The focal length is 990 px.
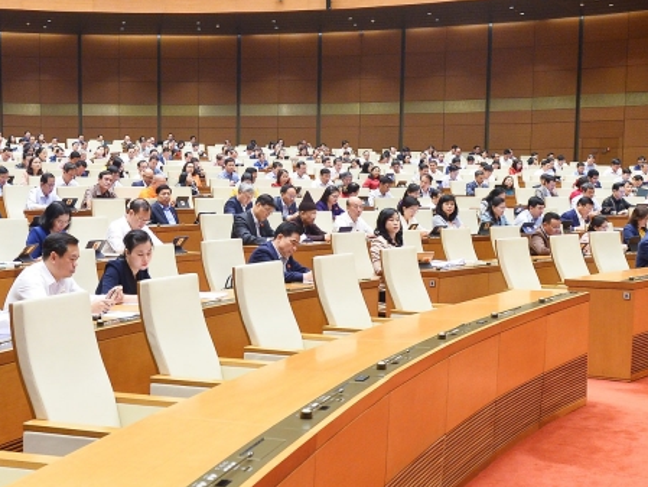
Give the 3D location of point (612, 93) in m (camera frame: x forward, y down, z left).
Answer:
(22.29, -3.26, -6.10)

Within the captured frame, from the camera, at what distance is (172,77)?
24.3 metres

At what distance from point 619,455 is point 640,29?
18.5m

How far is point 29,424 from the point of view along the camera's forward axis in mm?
2865

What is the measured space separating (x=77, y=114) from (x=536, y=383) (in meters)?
20.0

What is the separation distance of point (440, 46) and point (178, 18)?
253 inches

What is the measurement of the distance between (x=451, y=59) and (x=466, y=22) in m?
1.20

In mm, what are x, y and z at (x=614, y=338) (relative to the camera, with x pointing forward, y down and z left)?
(6989, 609, -1876)

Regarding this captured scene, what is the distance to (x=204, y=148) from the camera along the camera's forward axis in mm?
21275

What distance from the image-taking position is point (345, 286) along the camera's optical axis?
5569 millimetres

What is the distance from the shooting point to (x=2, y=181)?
9.88m

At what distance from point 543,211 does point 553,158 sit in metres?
10.6

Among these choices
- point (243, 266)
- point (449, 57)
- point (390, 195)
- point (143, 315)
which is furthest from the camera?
point (449, 57)

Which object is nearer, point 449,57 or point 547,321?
point 547,321

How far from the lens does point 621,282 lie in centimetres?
694

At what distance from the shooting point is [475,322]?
489cm

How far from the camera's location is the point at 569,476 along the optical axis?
476 cm

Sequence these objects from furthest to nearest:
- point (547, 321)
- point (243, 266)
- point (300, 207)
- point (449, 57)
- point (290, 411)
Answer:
point (449, 57)
point (300, 207)
point (547, 321)
point (243, 266)
point (290, 411)

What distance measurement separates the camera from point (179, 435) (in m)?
2.48

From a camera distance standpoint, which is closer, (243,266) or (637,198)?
(243,266)

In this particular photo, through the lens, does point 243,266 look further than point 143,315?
Yes

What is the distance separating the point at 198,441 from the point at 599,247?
20.4ft

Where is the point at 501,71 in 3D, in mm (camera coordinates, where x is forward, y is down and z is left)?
(23402, -3962, -4012)
